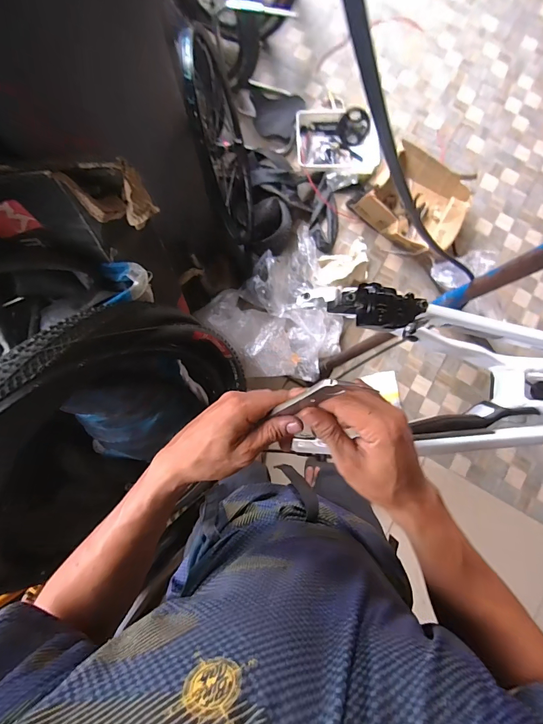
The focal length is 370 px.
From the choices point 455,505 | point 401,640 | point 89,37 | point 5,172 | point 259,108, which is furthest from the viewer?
point 259,108

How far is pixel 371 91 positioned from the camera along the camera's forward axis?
0.23m

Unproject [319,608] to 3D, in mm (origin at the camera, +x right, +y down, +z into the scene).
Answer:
(35, 180, 266)

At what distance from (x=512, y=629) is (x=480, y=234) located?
1598 millimetres

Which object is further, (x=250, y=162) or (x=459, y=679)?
(x=250, y=162)

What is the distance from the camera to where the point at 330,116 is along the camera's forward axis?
1.55 m

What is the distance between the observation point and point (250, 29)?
1.32 meters

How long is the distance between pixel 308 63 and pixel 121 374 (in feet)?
5.44

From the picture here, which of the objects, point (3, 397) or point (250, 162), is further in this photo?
point (250, 162)

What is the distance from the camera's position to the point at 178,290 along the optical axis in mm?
1052

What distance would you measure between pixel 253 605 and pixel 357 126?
5.678 feet

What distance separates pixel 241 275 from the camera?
1.33m

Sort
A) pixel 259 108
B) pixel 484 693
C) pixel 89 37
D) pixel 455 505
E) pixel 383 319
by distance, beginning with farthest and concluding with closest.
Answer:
pixel 259 108
pixel 455 505
pixel 89 37
pixel 383 319
pixel 484 693

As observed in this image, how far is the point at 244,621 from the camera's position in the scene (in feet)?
0.78

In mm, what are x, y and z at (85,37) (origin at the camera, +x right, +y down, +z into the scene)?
(-302, -527, 593)

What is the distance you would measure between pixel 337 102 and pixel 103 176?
1.38 meters

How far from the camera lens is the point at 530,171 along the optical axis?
1549mm

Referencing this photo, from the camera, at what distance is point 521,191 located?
1560 millimetres

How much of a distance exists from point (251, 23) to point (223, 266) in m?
0.85

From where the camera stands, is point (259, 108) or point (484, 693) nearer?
point (484, 693)

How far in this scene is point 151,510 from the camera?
34.4 centimetres

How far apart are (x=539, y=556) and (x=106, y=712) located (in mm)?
1619

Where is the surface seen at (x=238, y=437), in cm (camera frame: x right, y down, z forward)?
(-3.1, 6.9, 33.5)
